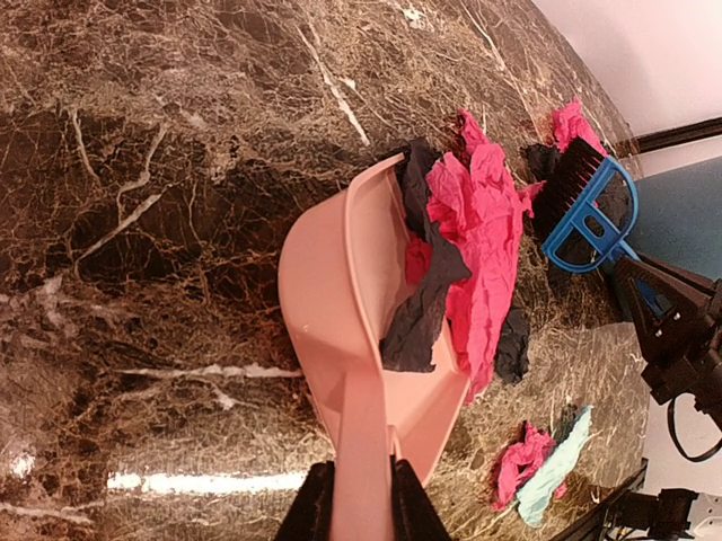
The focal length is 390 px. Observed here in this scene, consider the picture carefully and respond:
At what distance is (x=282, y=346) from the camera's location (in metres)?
0.18

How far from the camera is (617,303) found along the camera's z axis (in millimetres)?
448

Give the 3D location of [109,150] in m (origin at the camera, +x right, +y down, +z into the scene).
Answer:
(-0.104, -0.052, 0.139)

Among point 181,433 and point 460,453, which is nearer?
point 181,433

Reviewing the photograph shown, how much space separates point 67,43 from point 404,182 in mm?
191

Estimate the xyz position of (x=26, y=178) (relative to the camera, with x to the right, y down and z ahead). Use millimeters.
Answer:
(-133, -38, 117)

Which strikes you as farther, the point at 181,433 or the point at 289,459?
the point at 289,459

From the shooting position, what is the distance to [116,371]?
0.13 metres

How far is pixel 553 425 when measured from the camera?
0.32m

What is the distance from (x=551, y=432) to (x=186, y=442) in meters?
0.32

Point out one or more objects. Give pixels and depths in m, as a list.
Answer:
- pale-pink dustpan [339,282]: 0.122 m

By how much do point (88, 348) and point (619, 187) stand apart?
50.1 centimetres

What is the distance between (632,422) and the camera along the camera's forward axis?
49.3cm

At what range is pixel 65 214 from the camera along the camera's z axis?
5.00 inches

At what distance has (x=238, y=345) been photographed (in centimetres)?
16.5

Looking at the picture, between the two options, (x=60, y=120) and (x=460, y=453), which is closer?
(x=60, y=120)

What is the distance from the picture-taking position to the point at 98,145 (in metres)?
0.14

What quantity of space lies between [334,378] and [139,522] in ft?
0.37
